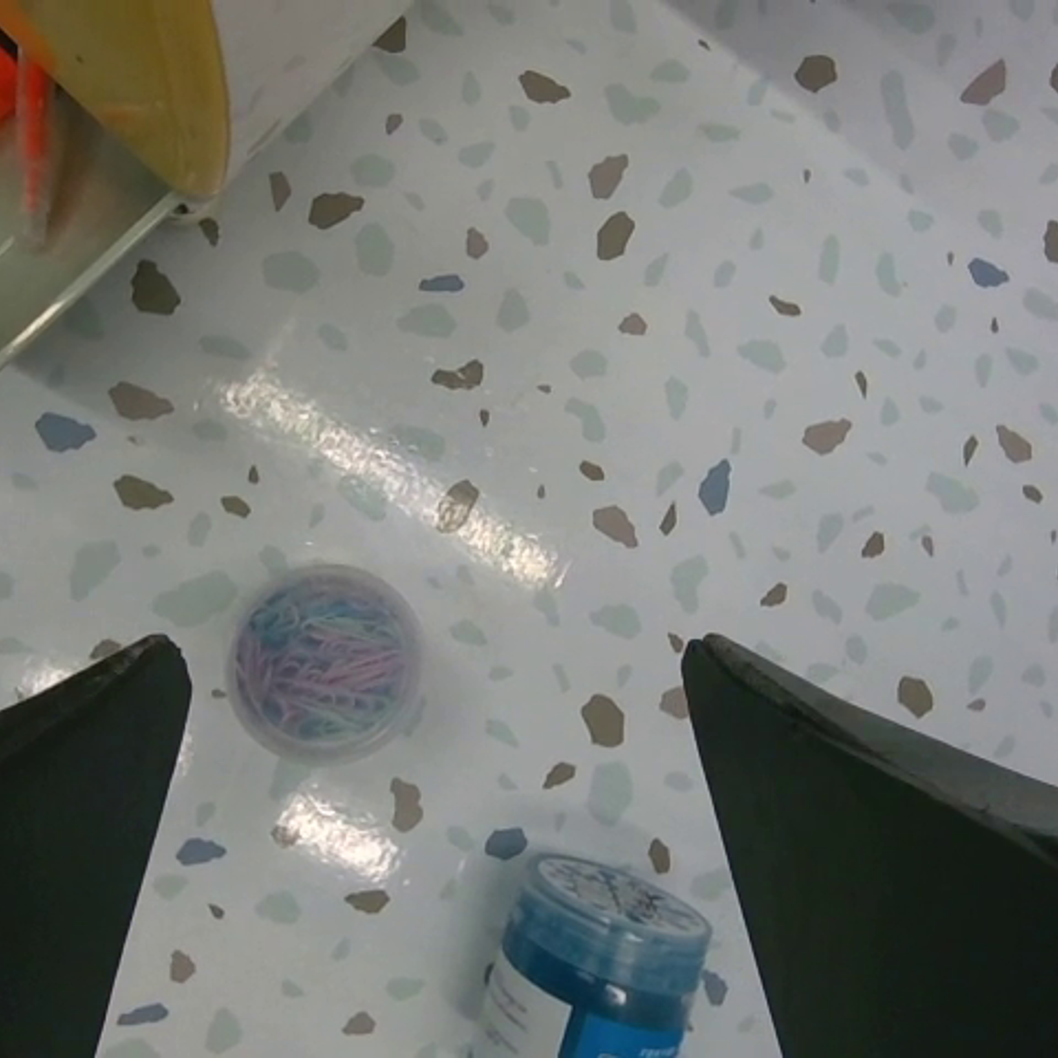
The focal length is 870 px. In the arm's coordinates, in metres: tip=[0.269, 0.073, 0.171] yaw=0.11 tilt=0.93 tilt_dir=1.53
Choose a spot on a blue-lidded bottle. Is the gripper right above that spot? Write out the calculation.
Blue-lidded bottle: at (598, 970)
Spot straight below the gripper: (355, 615)
Error right in the image: about 0.073 m
Error up in the image: about -0.108 m
Image right, in the arm's axes = (cos(yaw), sin(yaw)) = (cos(0.11), sin(0.11)) = (0.994, 0.110)
Image up, in the arm's axes = (-sin(yaw), cos(yaw)) = (-0.110, 0.994)
Move = error right * image right + error up * image up = 0.073 * (0.994, 0.110) + (-0.108) * (-0.110, 0.994) = (0.084, -0.099) m
Target = tip + move = (0.269, 0.073) + (0.084, -0.099) = (0.353, -0.026) m
Distance to move = sqrt(0.084^2 + (-0.099)^2) = 0.130 m
Lined up (within 0.02 m)? 0.130 >= 0.02, so no
